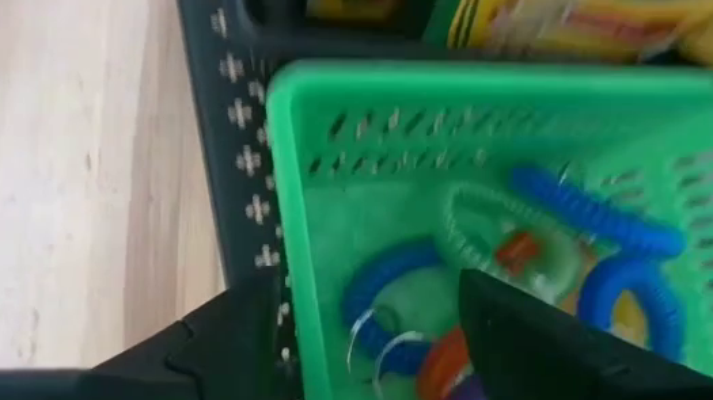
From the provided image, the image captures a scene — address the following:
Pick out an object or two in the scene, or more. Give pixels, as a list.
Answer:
- green tray (450, 84)

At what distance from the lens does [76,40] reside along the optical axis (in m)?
0.252

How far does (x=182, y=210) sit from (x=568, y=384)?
23.3 centimetres

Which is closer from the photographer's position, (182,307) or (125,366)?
(125,366)

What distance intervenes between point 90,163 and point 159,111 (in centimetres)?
4.9

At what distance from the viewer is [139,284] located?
24.0cm

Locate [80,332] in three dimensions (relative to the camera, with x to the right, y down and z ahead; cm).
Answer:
(-14.8, 7.1, 22.6)

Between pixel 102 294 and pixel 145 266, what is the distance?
2.7cm

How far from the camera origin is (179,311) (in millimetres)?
245

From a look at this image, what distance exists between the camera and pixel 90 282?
0.232m

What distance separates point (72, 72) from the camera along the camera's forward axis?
248 mm

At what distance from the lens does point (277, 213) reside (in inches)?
5.27

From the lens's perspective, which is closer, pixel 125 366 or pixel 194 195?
pixel 125 366

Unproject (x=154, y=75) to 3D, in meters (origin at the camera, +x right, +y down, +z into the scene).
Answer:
(-0.124, -0.076, 0.264)

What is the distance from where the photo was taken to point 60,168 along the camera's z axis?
0.237 metres

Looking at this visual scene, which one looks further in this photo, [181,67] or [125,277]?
[181,67]

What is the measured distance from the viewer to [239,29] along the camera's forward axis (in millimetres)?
139

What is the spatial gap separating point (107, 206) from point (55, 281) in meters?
0.048
